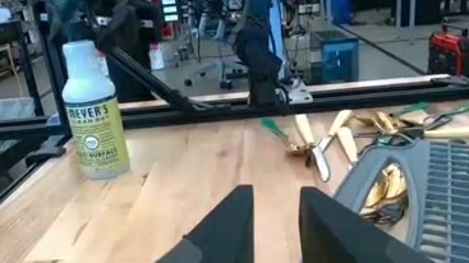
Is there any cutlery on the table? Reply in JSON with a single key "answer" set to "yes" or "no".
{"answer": "yes"}
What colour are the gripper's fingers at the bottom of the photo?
The gripper's fingers are black.
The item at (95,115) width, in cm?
6.7
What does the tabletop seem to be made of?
The tabletop seems to be made of wood.
